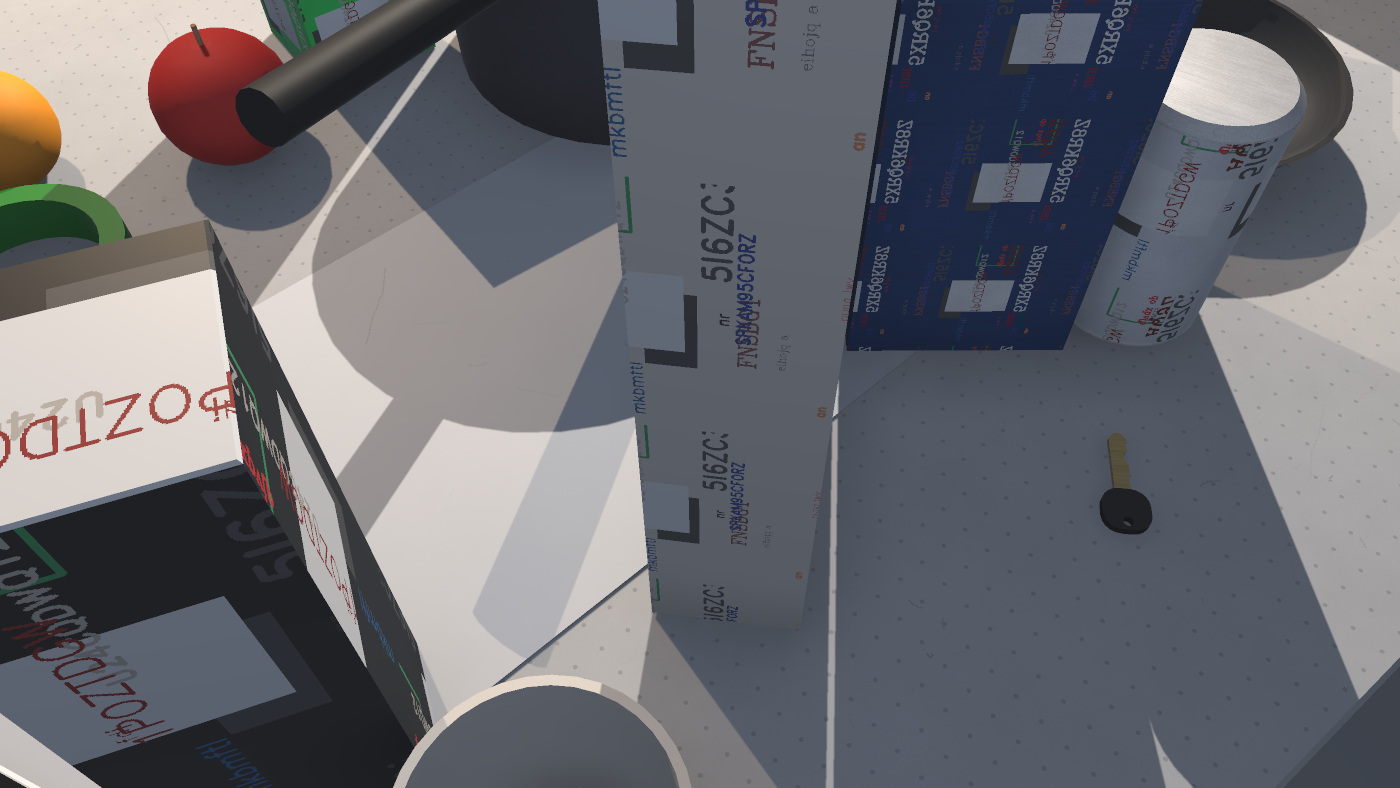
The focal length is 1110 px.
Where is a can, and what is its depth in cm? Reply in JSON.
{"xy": [1193, 188], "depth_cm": 41.4}
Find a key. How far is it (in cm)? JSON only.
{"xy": [1123, 495], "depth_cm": 44.1}
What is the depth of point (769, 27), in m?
0.208
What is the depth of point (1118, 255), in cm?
45.2
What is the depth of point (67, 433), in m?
0.202
